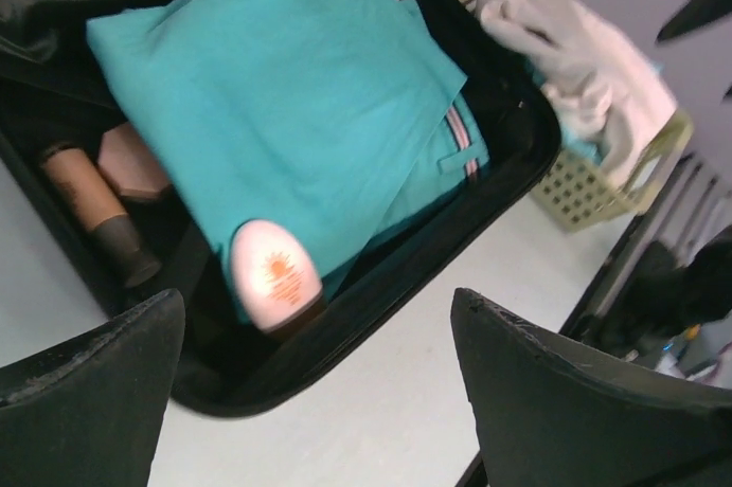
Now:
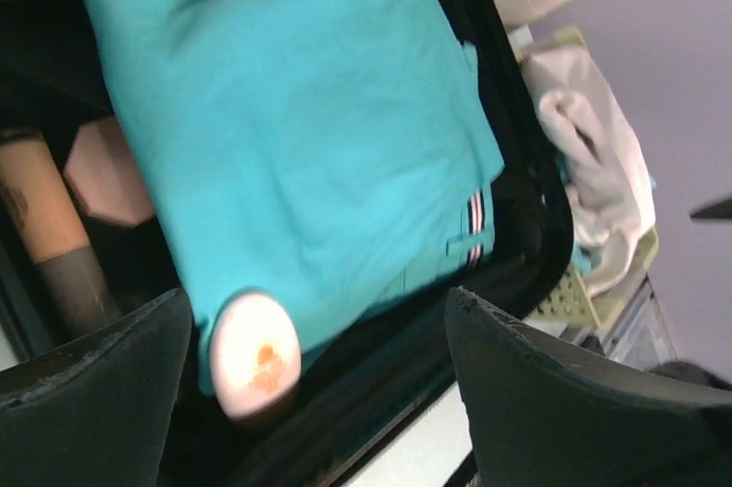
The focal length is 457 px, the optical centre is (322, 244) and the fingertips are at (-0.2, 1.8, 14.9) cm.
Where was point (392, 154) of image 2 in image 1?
[358, 95]
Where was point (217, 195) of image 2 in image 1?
[207, 148]
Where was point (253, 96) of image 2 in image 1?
[222, 73]
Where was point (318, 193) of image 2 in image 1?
[299, 139]
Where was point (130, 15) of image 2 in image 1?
[117, 38]
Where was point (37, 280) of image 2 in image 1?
[92, 240]
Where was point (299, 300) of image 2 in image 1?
[303, 225]
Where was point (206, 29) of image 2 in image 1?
[171, 32]
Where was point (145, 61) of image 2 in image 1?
[132, 65]
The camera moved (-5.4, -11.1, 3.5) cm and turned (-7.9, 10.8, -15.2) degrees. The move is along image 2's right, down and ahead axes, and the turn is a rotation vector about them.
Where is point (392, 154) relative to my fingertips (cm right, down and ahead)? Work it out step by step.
Same point in image 1: (358, 95)
Lens distortion: small
Without the rotation = (358, 95) rotated by (7.9, -10.8, 15.2) degrees = (321, 27)
Disparity in y = 27 − 154 = -127 px
Pixels from centre = 27 − 244 = -217 px
Depth = (focal length × move down − pixels from centre × move ahead) ÷ disparity = (457 × (-11.1) − (-217) × 3.5) ÷ (-127) = (-5072.7 − (-759.5)) ÷ (-127) = -4313.2 ÷ (-127) = 34.0 cm
Right of the camera = (x − centre x) × depth ÷ focal length = (392 − 322) × 34.0 ÷ 457 = 5.2 cm
Down from the camera = (y − centre y) × depth ÷ focal length = (154 − 244) × 34.0 ÷ 457 = -6.7 cm
Offset = (right, down, depth) − fingertips = (5.2, -6.7, 34.0) − (-0.2, 1.8, 14.9) = (5.4, -8.5, 19.1) cm
Between the fingers? no
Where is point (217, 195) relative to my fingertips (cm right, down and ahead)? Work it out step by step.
Same point in image 1: (207, 148)
Lens distortion: small
Without the rotation = (207, 148) rotated by (7.9, -10.8, 15.2) degrees = (145, 29)
Disparity in y = 29 − 195 = -166 px
Pixels from centre = 29 − 244 = -215 px
Depth = (focal length × move down − pixels from centre × move ahead) ÷ disparity = (457 × (-11.1) − (-215) × 3.5) ÷ (-166) = (-5072.7 − (-752.5)) ÷ (-166) = -4320.2 ÷ (-166) = 26.0 cm
Right of the camera = (x − centre x) × depth ÷ focal length = (217 − 322) × 26.0 ÷ 457 = -6.0 cm
Down from the camera = (y − centre y) × depth ÷ focal length = (195 − 244) × 26.0 ÷ 457 = -2.8 cm
Offset = (right, down, depth) − fingertips = (-6.0, -2.8, 26.0) − (-0.2, 1.8, 14.9) = (-5.8, -4.6, 11.1) cm
Between the fingers? no
